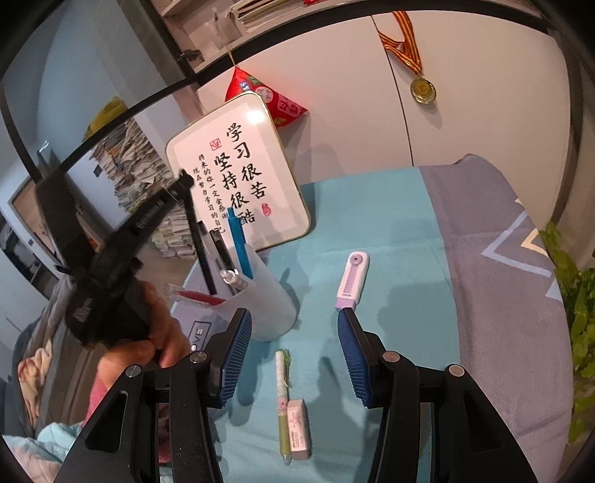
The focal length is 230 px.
- Is the spot at pixel column 385, row 189 nearer the camera than the green-and-white pen @ column 282, row 405 is?
= no
- So which is further, the white framed calligraphy board @ column 242, row 174 or the blue pen @ column 239, row 246?
= white framed calligraphy board
- How far away does the red pen @ column 196, row 297 sit from the point where this was shot? I need it in cm.
= 18.8
